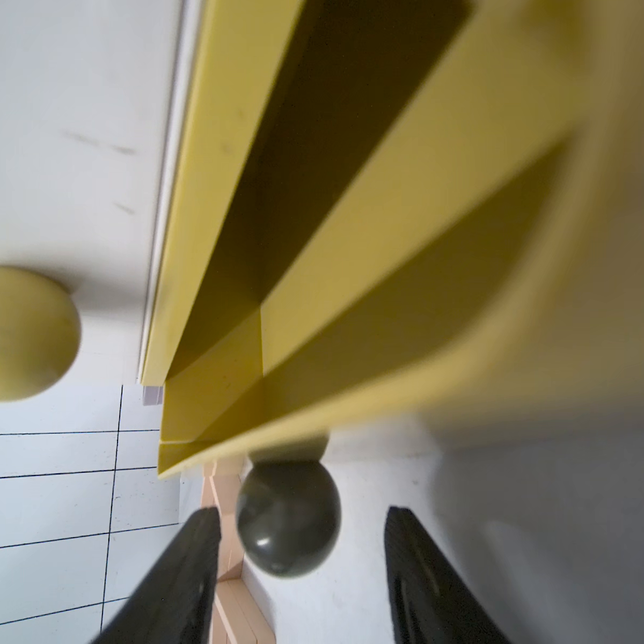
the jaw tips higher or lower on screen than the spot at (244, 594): higher
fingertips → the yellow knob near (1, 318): 8 cm
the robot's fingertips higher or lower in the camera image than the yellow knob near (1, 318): lower
